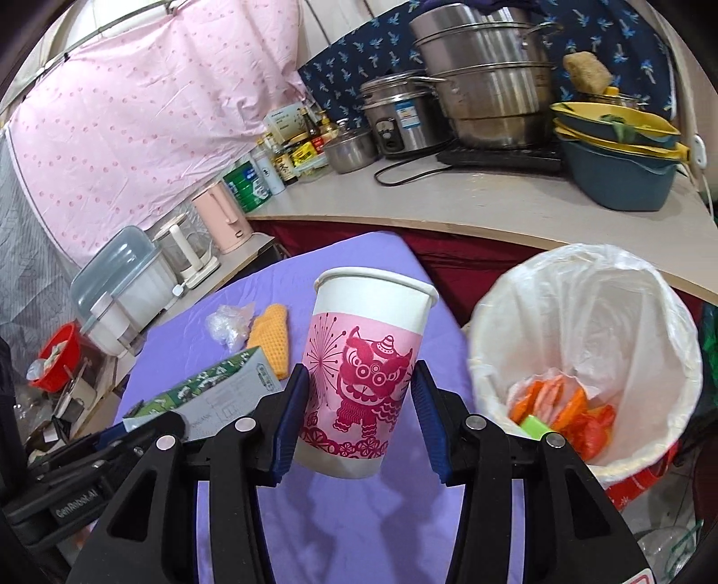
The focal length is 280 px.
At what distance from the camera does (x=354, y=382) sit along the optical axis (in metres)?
0.096

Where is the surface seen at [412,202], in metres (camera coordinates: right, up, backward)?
(0.094, 0.182, -0.482)

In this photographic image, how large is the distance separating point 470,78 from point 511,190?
0.223 m

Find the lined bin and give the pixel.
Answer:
(628,314)

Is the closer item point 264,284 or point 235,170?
point 264,284

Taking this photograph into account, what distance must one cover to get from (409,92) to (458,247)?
1.599 feet

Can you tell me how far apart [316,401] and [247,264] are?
0.765 meters

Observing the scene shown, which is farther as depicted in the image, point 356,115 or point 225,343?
point 356,115

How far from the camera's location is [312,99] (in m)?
1.081

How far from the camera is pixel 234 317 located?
38.2cm

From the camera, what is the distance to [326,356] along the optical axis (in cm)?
10.2

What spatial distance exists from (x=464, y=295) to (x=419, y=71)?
2.021 feet

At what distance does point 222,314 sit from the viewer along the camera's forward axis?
1.249ft

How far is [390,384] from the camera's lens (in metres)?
0.099

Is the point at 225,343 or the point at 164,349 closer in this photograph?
the point at 225,343

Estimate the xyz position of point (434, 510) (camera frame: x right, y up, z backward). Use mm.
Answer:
(56, -158, -163)

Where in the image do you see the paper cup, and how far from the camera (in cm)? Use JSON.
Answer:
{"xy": [363, 373], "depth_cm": 9.7}

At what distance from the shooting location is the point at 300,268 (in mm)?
493

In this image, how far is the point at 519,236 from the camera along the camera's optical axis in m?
0.310
